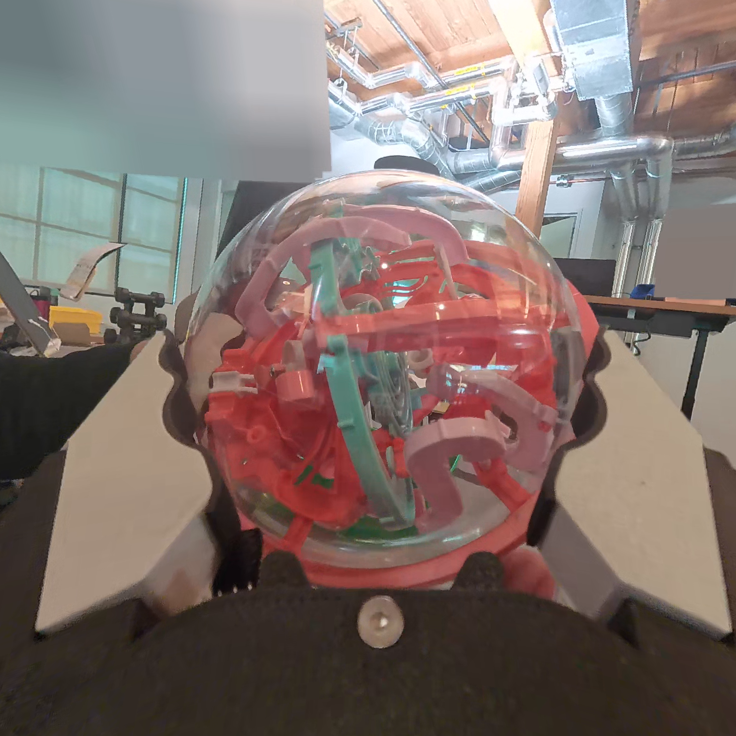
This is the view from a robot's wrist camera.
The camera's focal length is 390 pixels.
Does the surface at (387, 241) sit beyond the 5.2 cm mark from the camera?
A. No B. Yes

B. Yes

Find the depth of the surface at (96, 373).
A. 20.6 cm B. 5.6 cm C. 10.8 cm D. 39.4 cm

D. 39.4 cm

i need the depth for the surface at (150, 480)
A. 7.5 cm B. 3.1 cm C. 4.8 cm

A. 7.5 cm

Depth check: which is nearer the camera, the surface at (420, 17) or the surface at (234, 417)?
A. the surface at (420, 17) B. the surface at (234, 417)

B. the surface at (234, 417)

